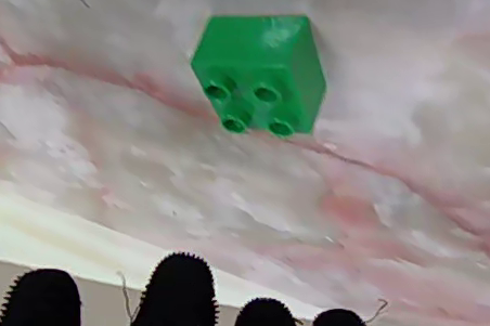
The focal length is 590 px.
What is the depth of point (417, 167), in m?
0.221
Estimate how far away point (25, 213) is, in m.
0.391
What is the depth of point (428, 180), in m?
0.227
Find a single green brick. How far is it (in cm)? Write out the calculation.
Location: (260, 72)
Endpoints: (196, 77), (324, 75)
Apparent span = √((324 - 196)² + (77 - 75)²) = 128 px
Physical span ≈ 4.0 cm
Distance = focal length × physical span / apparent span = 590 × 4.0 / 128 = 18.4 cm
